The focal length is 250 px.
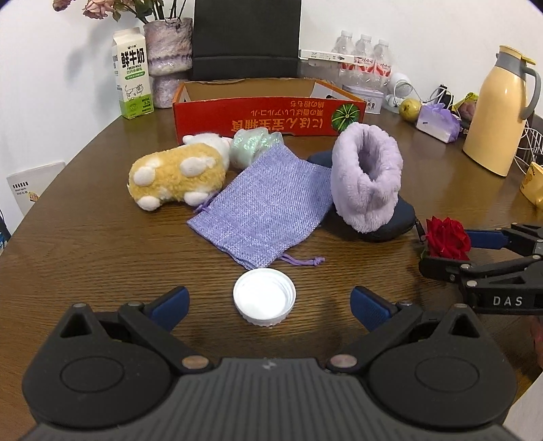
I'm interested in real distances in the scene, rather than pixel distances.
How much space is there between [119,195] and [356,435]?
1.042 ft

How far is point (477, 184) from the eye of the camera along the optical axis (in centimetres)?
34.9

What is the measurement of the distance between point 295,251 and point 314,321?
0.216 feet

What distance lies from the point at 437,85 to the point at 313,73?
51.4 cm

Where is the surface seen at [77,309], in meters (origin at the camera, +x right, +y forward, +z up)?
(-0.074, 0.073, -0.032)

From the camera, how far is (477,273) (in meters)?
0.124

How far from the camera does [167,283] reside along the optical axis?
18.2 cm

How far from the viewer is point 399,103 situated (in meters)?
0.649

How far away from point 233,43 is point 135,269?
1.801ft

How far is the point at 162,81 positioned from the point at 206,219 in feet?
1.645

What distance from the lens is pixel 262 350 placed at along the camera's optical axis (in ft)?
0.483

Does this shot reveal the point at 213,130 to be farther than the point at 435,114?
No

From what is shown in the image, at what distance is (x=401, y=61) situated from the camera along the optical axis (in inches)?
23.86

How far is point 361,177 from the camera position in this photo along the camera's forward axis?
17.3 cm

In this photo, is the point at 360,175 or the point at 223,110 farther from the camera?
the point at 223,110

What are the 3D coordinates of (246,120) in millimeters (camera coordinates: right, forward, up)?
(-37, 368, 164)

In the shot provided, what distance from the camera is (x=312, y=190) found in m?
0.240

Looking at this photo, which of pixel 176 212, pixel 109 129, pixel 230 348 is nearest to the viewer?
pixel 230 348

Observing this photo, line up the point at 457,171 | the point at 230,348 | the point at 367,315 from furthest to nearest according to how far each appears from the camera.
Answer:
the point at 457,171 > the point at 230,348 > the point at 367,315

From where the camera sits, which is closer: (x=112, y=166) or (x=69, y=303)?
(x=69, y=303)

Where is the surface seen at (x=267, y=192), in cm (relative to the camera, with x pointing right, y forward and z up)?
(-0.2, 23.9, 3.2)

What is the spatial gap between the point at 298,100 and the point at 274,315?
33.2 centimetres

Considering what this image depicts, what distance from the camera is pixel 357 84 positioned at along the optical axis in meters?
0.617
